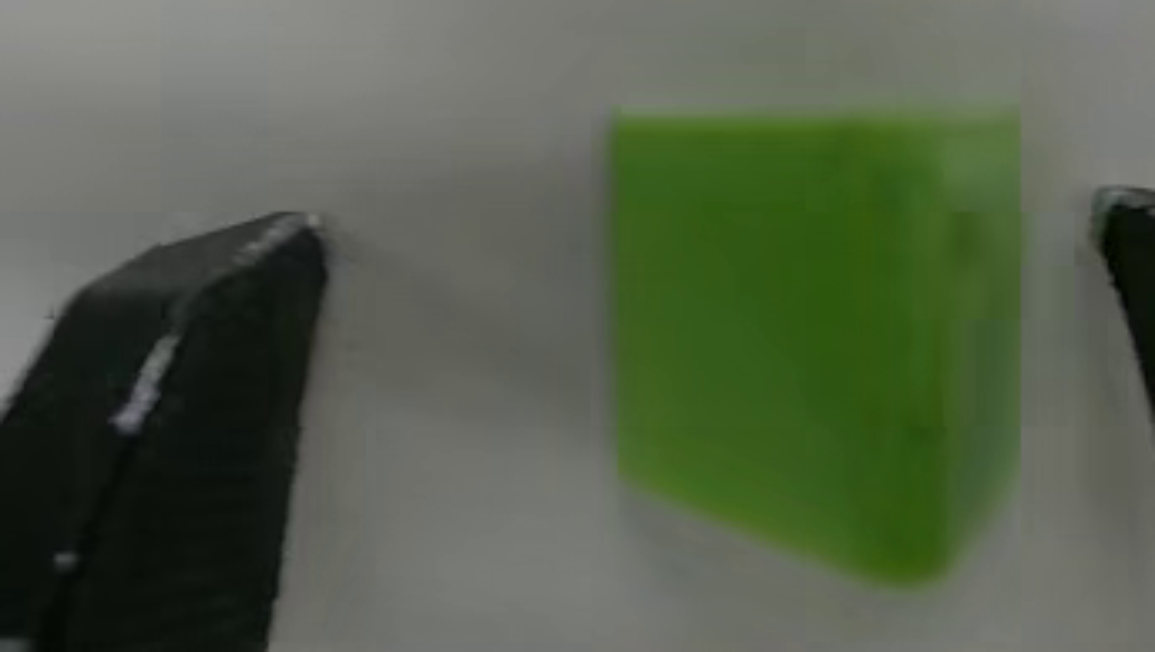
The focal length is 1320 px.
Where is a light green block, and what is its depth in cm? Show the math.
Location: (817, 277)
Opposite edges: (815, 119), (815, 552)
Apparent span = 552 - 119 = 433 px
Real span ≈ 2.9 cm
Depth = focal length × real span / apparent span = 1320 × 2.9 / 433 = 8.8 cm
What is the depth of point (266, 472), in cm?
8.7
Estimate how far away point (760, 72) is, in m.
0.10
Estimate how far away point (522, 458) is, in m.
0.10
